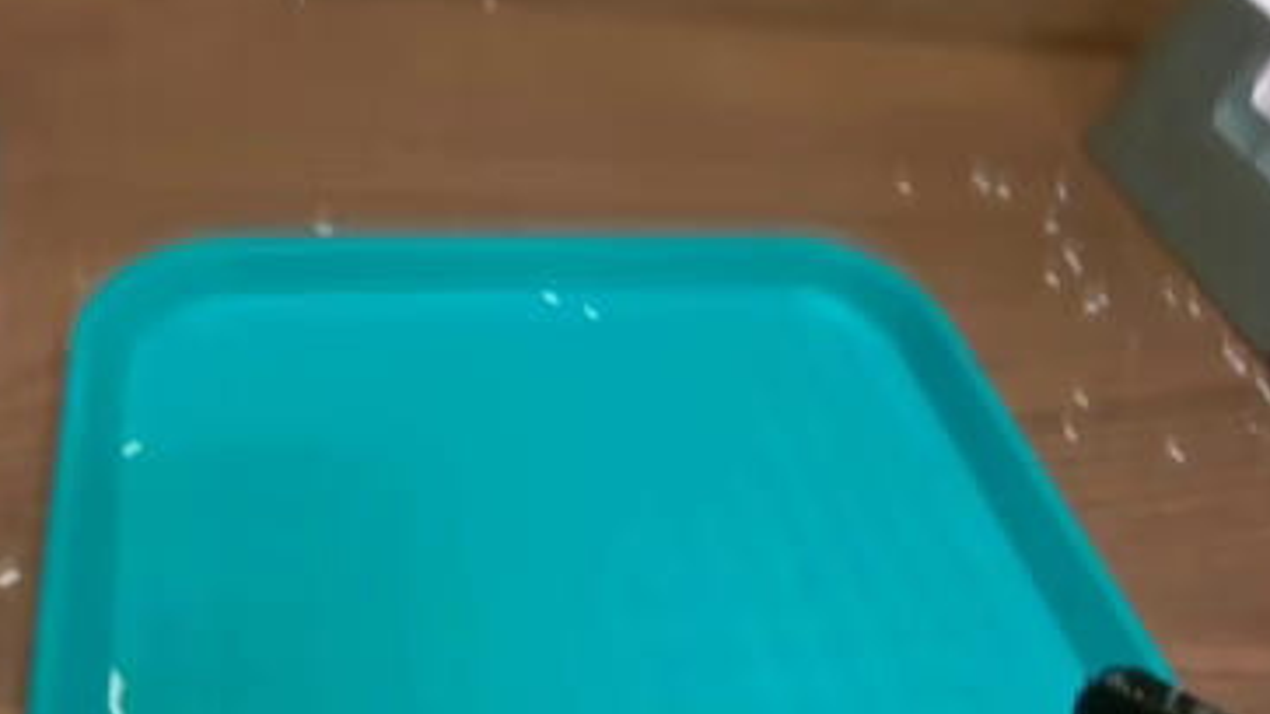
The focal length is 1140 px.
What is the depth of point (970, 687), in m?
0.32
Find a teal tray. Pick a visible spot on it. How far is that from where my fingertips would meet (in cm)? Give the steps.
Where the fingertips would meet: pixel (521, 713), depth ≈ 9.5 cm
Teal tray: pixel (586, 617), depth ≈ 31.8 cm
Ahead = object depth - fingertip depth = 31.8 - 9.5 = 22.3 cm
Right of the fingertips ≈ 1.6 cm
Down from the fingertips ≈ 5.2 cm
Distance = √(ahead² + right² + down²) = √(22.3² + 1.6² + 5.2²) = 23.0 cm
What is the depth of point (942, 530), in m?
0.36
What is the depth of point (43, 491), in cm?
32.0
